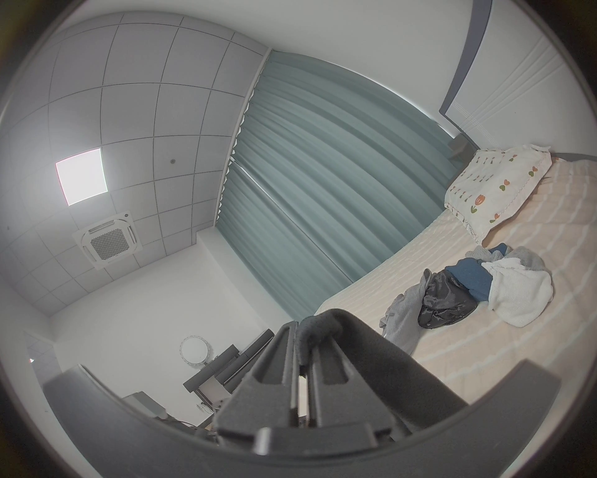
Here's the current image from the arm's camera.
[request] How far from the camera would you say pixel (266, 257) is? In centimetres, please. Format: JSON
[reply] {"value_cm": 263.5}
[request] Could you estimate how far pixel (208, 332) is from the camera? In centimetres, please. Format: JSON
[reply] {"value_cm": 234.8}
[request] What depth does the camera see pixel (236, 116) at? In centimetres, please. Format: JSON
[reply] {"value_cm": 184.0}
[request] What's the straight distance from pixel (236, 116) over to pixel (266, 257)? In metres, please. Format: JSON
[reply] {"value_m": 2.198}
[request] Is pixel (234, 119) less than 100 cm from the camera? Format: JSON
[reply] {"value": false}
